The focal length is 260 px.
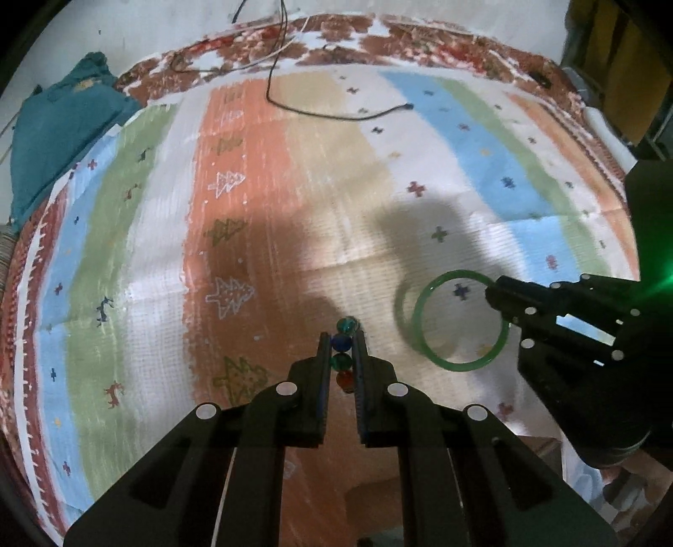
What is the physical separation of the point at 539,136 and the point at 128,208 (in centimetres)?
70.4

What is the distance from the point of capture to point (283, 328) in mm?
187

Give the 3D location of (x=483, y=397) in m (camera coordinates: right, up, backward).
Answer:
(0.115, -0.096, -0.170)

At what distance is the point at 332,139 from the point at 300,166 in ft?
0.20

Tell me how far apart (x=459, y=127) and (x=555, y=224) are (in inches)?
7.79

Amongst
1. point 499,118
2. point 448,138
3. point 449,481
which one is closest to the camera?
point 449,481

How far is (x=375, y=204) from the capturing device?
236 millimetres

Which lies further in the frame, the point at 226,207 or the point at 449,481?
the point at 226,207

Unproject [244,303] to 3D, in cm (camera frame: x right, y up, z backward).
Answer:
(-7.5, -2.0, -19.2)

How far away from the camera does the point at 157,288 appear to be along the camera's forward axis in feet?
0.61

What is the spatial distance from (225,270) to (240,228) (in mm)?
44

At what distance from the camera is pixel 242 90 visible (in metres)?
0.33

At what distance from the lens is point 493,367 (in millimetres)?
180

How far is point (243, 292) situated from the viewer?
0.20 metres

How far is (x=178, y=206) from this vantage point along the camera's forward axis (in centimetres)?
22.6

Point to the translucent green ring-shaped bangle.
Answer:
[422, 342]

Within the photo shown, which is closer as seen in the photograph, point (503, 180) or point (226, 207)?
point (226, 207)

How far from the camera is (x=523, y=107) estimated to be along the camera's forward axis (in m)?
0.41
